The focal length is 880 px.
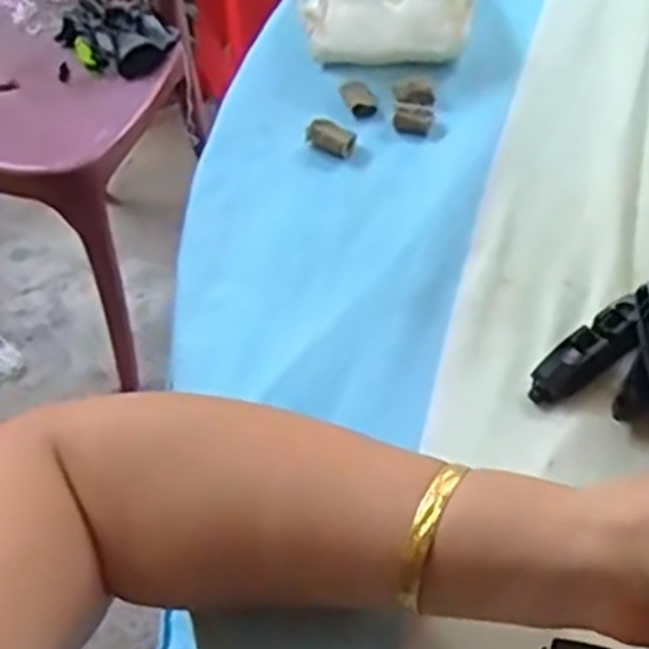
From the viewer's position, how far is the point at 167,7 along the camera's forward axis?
1296 mm

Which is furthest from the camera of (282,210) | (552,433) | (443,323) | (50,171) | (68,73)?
(68,73)

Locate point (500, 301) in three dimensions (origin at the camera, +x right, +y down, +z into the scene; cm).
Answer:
(8.8, -1.1, 42.9)

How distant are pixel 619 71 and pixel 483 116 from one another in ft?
0.317

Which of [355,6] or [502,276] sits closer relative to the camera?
[502,276]

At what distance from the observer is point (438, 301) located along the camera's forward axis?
1.420ft

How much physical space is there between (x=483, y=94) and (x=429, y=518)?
33.4 centimetres

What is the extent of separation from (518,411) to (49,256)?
1488mm

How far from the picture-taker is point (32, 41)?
1.357 m

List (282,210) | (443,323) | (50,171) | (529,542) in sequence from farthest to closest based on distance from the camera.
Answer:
(50,171), (282,210), (443,323), (529,542)

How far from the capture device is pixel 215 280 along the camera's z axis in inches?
17.92

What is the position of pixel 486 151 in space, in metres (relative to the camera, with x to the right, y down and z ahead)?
(0.094, -0.100, 0.503)

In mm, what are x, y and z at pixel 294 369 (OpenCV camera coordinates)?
(-13, 21, 412)

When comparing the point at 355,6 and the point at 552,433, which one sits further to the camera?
the point at 355,6

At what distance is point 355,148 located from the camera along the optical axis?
50.7 centimetres

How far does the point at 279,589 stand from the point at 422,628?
5.7 centimetres

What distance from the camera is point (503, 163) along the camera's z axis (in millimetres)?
493

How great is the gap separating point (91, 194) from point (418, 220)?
2.759ft

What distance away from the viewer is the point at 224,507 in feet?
0.981

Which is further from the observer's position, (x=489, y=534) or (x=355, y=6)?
(x=355, y=6)

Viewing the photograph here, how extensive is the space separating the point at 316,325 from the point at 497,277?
0.312ft

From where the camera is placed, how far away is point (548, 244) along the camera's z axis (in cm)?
45.0

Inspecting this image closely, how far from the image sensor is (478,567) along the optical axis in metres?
0.276
